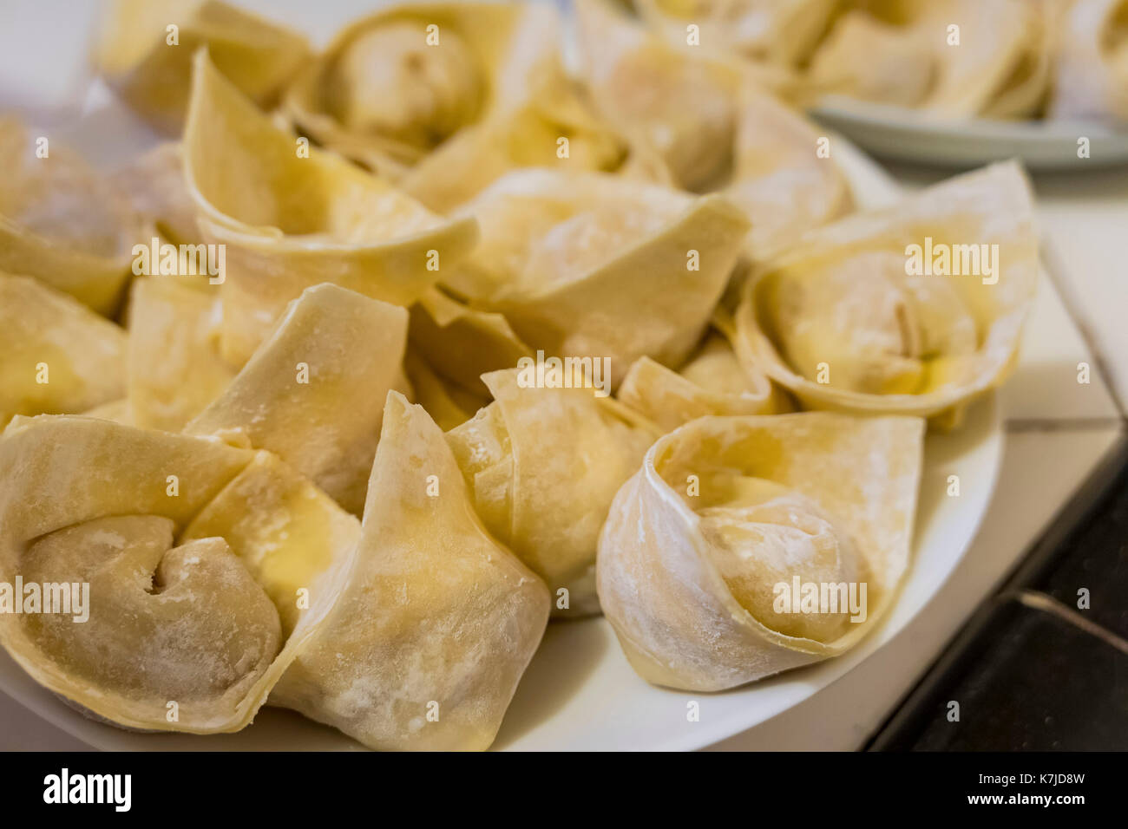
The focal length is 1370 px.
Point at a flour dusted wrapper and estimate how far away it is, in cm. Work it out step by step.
Position in the image: (422, 610)
Opposite edges: (409, 748), (425, 413)
Apparent size = sqrt((425 - 409)^2 + (748 - 413)^2) = 335 px
Real size: about 5.5 cm
Distance = focal length * real size / apparent size = 1370 * 5.5 / 335 = 22.5 cm
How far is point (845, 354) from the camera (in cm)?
26.8
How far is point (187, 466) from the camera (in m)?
0.232
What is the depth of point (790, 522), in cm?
23.8
